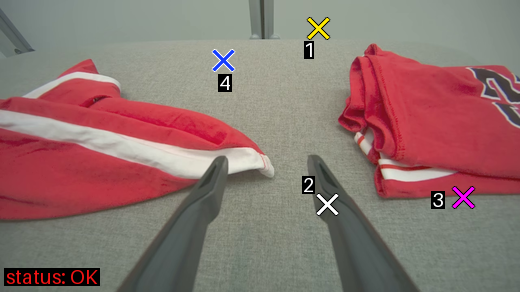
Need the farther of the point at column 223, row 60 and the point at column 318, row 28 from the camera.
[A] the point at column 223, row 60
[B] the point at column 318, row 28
[B]
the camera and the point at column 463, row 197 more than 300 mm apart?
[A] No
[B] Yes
[A]
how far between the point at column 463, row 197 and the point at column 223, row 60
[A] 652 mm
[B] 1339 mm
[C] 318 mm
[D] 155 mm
[C]
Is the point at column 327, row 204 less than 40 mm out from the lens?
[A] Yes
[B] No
[B]
